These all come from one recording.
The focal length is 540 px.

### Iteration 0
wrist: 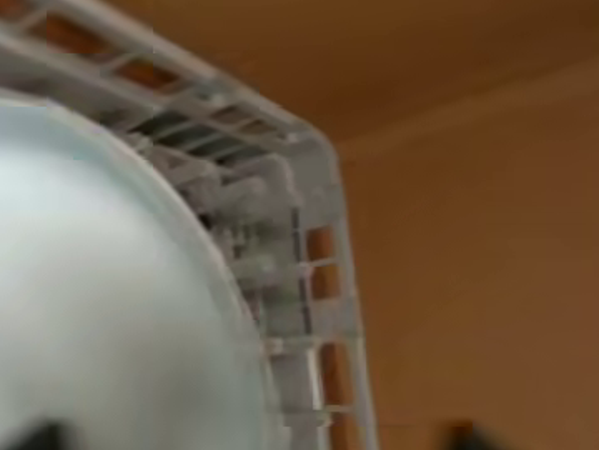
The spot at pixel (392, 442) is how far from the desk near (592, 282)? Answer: 9.1 in

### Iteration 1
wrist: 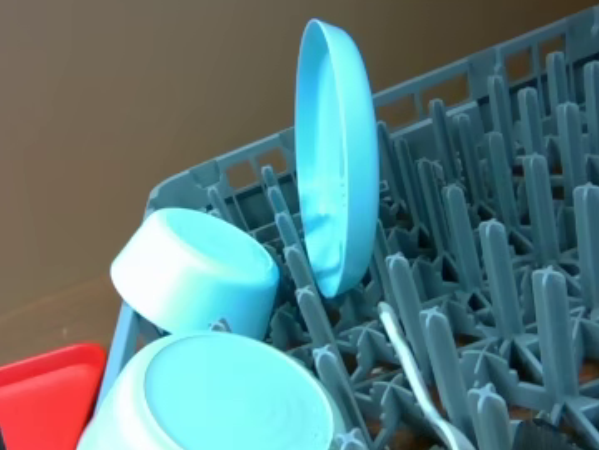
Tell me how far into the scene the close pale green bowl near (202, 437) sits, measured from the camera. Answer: 7.6 in
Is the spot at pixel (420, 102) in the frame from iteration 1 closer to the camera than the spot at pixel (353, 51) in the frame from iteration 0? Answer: no
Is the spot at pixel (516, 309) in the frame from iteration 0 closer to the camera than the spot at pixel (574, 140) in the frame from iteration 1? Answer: no
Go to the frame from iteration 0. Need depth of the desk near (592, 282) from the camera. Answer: 18.5 in
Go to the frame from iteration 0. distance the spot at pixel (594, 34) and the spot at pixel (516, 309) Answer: 9.1 in
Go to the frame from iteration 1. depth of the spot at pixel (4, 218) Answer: 23.2 in
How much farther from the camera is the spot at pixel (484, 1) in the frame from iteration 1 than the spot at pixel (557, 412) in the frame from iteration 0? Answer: 4.2 in
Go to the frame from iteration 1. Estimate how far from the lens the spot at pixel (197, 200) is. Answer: 20.9 in
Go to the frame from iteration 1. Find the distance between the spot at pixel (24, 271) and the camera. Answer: 24.3 in
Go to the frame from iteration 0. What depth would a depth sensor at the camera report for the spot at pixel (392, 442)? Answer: 20.5 in
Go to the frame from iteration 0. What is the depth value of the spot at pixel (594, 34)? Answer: 16.9 in
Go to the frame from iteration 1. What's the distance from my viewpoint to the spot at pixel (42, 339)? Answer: 21.4 in
